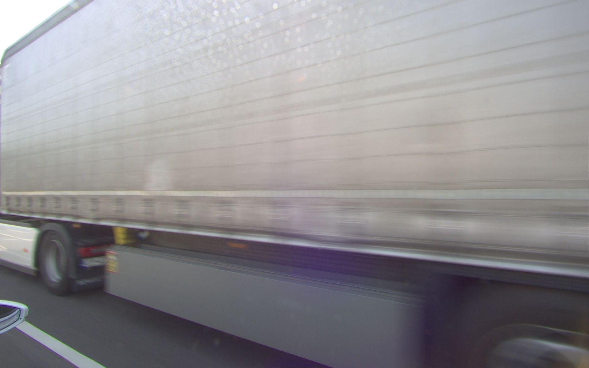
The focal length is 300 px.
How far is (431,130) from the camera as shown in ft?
5.66

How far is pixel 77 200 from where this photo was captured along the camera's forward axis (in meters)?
3.91

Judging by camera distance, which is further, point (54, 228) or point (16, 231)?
point (16, 231)

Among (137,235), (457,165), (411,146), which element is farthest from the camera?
(137,235)

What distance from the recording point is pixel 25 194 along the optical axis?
16.2ft

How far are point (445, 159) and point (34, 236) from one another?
5.98 metres

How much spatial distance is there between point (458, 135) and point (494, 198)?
0.37 metres

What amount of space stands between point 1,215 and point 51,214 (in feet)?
10.5

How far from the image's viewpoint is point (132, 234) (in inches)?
153

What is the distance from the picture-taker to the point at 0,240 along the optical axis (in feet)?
18.2

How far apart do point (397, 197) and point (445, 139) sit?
0.40 m

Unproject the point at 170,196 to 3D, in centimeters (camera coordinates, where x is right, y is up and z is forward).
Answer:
(-120, -6, 292)

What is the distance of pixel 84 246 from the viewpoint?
4.14m

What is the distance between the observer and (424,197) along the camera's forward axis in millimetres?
1749

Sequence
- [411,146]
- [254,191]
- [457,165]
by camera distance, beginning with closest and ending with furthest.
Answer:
[457,165]
[411,146]
[254,191]

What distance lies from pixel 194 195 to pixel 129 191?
3.81 feet

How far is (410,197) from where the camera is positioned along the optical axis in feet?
5.70

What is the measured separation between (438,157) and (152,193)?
269 centimetres

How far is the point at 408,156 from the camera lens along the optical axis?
1.76m

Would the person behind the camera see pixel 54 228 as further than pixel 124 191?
Yes

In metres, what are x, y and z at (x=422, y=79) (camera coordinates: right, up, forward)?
(0.73, 0.61, 1.73)

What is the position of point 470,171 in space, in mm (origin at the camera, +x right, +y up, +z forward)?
(944, 94, 1617)

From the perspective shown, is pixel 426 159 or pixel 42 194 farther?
pixel 42 194
